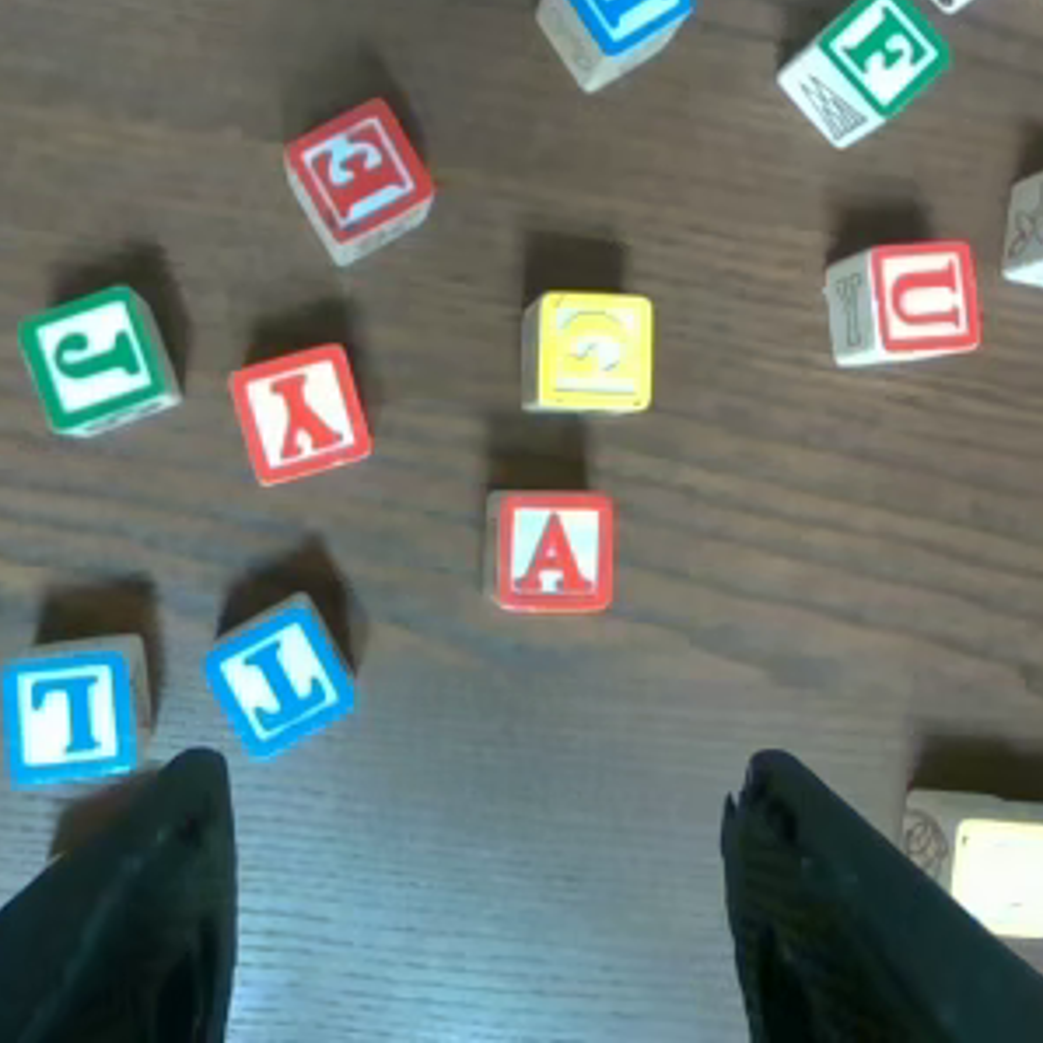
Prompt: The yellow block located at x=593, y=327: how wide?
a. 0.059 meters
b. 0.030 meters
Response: b

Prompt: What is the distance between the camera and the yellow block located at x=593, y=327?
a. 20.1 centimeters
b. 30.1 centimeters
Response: b

